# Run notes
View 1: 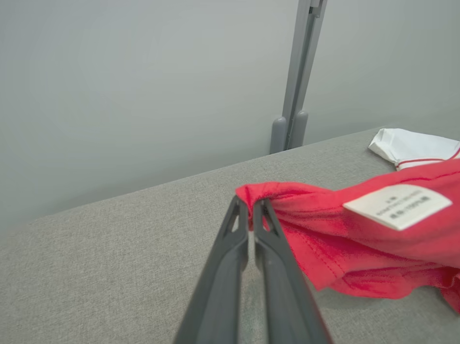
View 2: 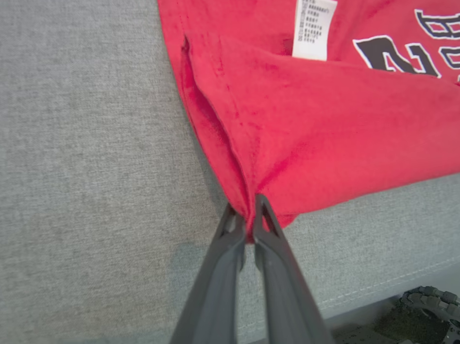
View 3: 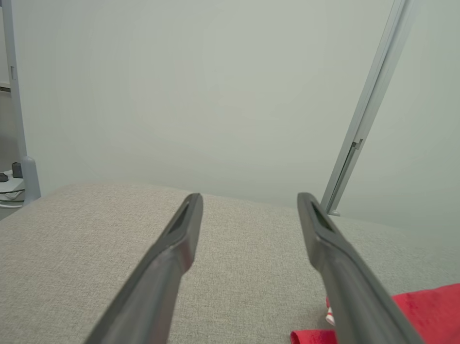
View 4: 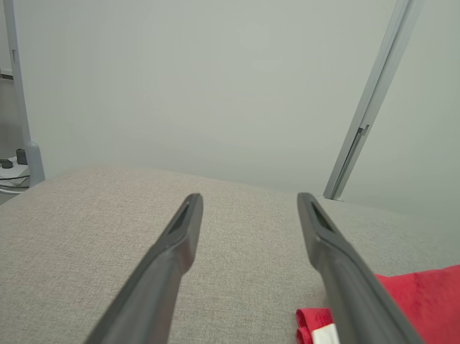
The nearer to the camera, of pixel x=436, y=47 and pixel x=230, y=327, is pixel x=230, y=327.
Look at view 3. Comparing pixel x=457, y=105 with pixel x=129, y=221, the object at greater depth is pixel x=457, y=105.
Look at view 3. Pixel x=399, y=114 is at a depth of 66.3 cm.
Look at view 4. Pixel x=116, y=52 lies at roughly 64.1 cm from the camera.
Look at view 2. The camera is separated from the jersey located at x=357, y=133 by 13.7 cm.
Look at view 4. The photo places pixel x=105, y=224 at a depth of 31.8 cm.
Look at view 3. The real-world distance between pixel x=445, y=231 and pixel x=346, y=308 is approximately 107.8 cm.
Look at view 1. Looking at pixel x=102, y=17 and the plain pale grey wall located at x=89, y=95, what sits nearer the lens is pixel x=102, y=17.
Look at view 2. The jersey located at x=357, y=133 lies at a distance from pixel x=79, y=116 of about 15.5 cm.
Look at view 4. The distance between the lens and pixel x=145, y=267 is 7.1 cm.
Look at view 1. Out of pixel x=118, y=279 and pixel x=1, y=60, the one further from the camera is pixel x=1, y=60.
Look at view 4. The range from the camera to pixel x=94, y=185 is 40.6 cm.
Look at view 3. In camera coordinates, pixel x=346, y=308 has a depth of 5.9 cm.
